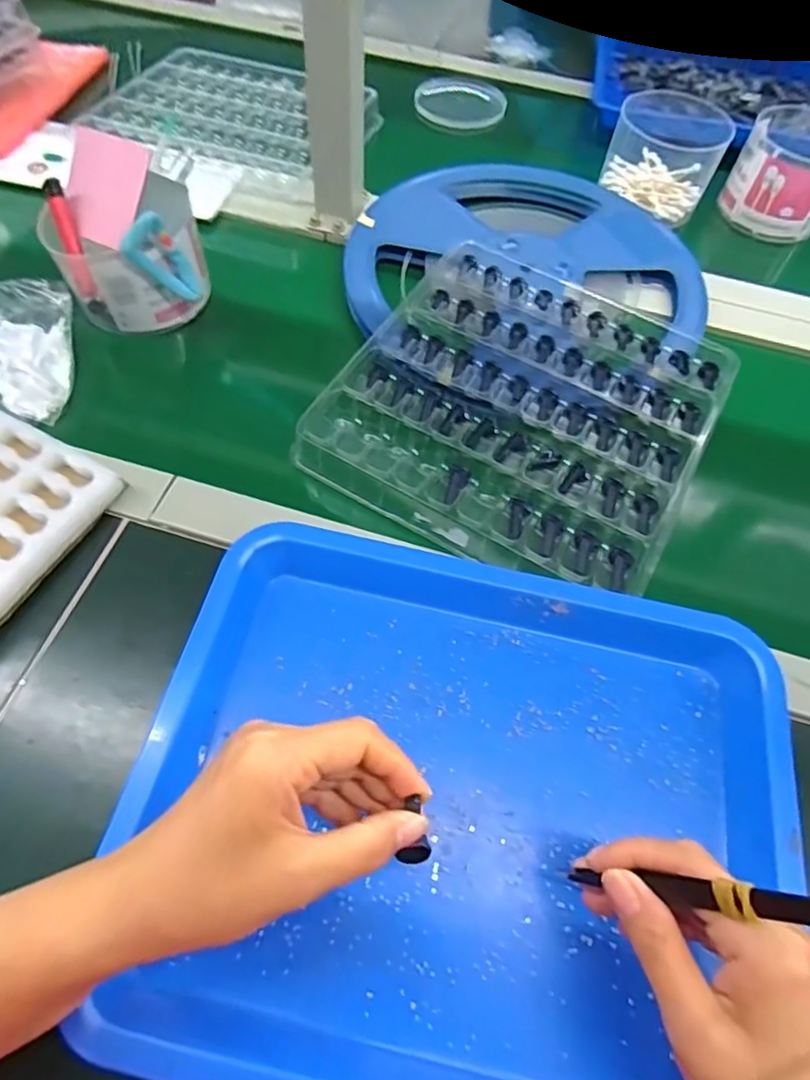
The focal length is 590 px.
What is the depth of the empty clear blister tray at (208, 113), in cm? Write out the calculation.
Edge pixels: (80, 116), (311, 167)
Physical span: about 25.6 cm
Span in pixels = sqrt((311 - 80)^2 + (167 - 116)^2) = 237 px
Depth = focal length * physical span / span in pixels = 590 * 25.6 / 237 = 63.7 cm
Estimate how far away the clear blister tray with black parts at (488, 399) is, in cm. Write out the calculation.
Edge pixels: (311, 401), (663, 552)
Physical span: about 29.0 cm
Span in pixels = sqrt((663 - 311)^2 + (552 - 401)^2) = 383 px
Depth = focal length * physical span / span in pixels = 590 * 29.0 / 383 = 44.7 cm
